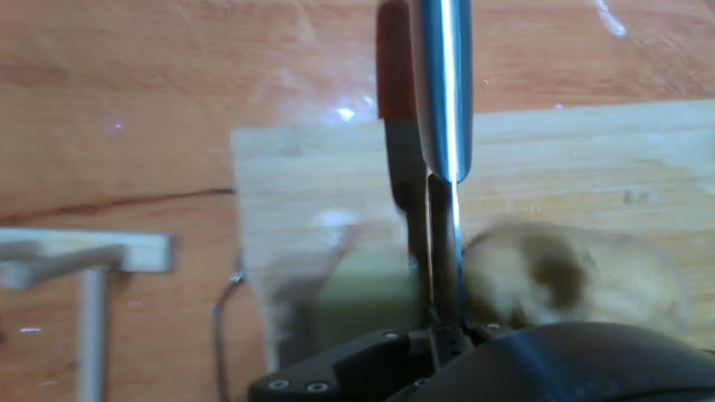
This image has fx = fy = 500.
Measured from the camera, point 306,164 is 267 millimetres away.
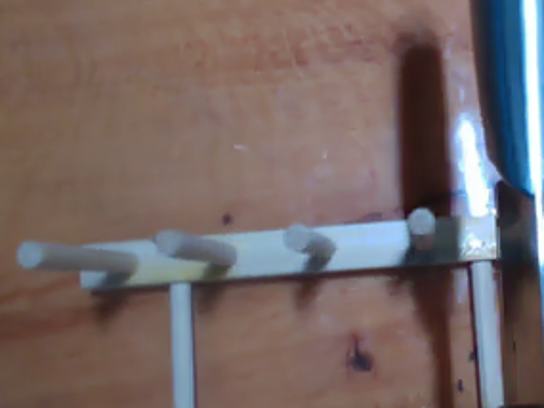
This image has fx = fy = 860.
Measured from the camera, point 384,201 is 383 millimetres away.
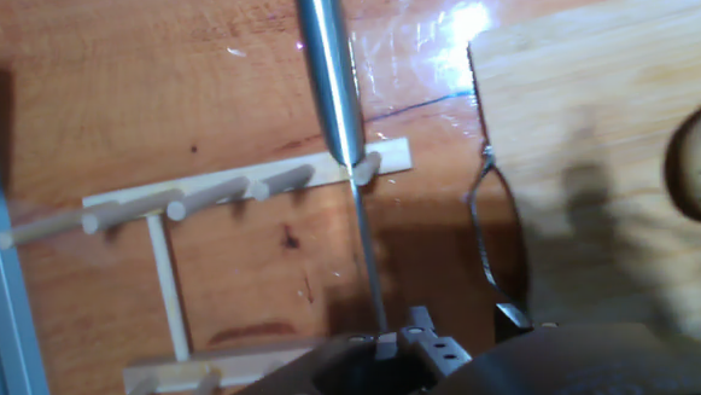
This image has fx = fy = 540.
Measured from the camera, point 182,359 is 364 millimetres away.
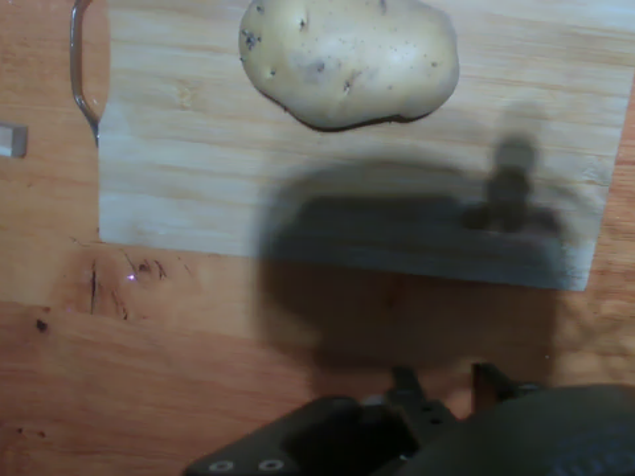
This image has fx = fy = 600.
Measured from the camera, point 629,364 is 424 millimetres away.
